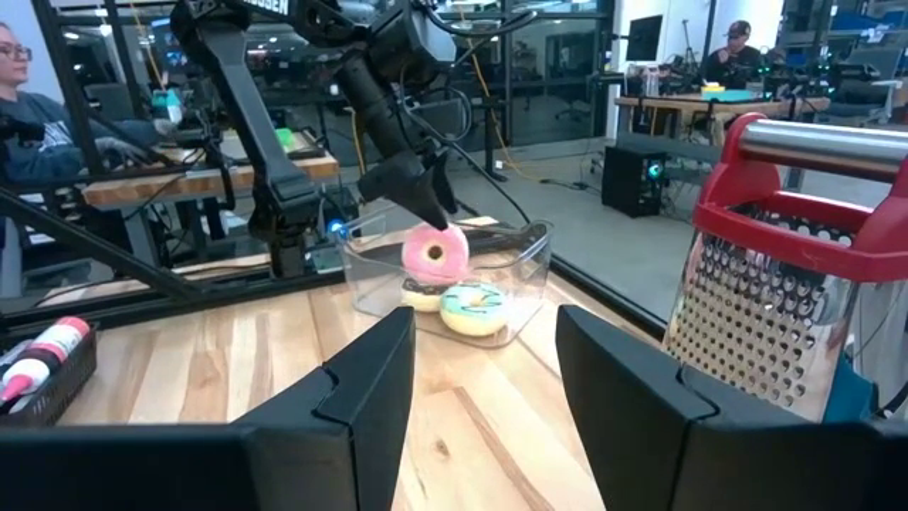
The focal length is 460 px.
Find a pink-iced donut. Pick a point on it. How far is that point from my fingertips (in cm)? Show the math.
Where the fingertips would meet: at (497, 331), depth ≈ 10.9 cm
Pink-iced donut: at (436, 249), depth ≈ 54.4 cm
Forward = object depth − fingertip depth = 54.4 − 10.9 = 43.5 cm
Right of the fingertips ≈ -3.0 cm
Down from the fingertips ≈ -2.3 cm
Distance = √(forward² + right² + down²) = √(43.5² + (-3.0)² + (-2.3)²) = 43.7 cm
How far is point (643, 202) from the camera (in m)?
3.569
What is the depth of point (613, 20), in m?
4.756
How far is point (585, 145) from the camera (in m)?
5.489
